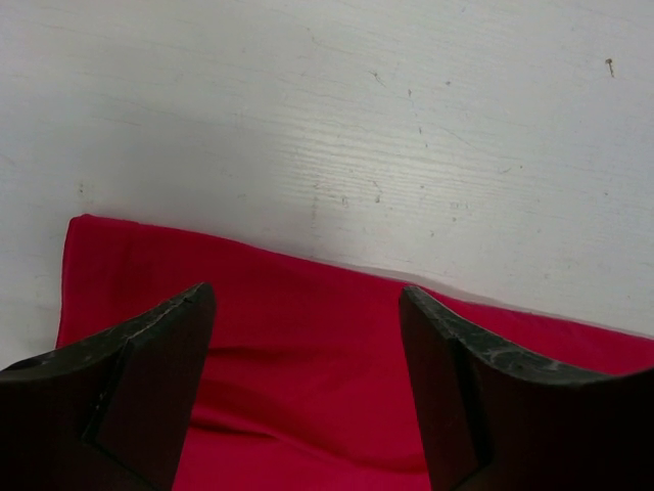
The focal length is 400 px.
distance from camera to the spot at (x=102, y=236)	18.9 centimetres.
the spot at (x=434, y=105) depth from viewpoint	20.0 centimetres.
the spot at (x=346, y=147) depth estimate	19.8 centimetres.
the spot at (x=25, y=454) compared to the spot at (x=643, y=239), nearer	The spot at (x=25, y=454).
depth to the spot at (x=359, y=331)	21.3 centimetres.
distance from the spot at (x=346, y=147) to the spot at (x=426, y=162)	4.2 centimetres.
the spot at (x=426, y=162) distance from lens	20.4 centimetres.
